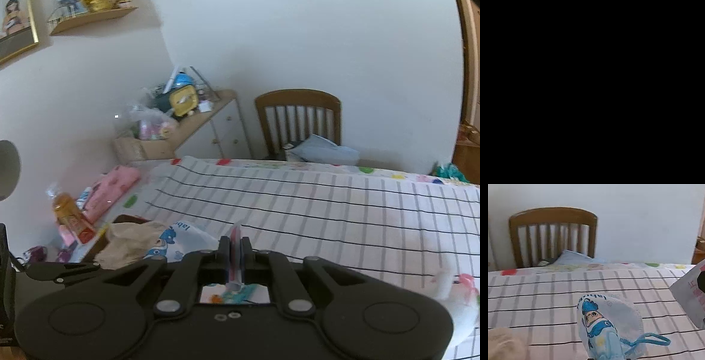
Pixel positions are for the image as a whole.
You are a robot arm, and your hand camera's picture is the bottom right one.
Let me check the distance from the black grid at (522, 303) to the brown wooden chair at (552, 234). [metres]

0.77 metres.

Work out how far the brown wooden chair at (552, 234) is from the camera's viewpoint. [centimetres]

115 centimetres.

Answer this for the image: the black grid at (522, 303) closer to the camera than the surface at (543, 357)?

No.

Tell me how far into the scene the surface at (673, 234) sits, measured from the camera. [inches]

52 inches.

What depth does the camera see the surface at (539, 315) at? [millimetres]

402 millimetres.

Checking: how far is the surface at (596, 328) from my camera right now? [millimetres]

148 millimetres.

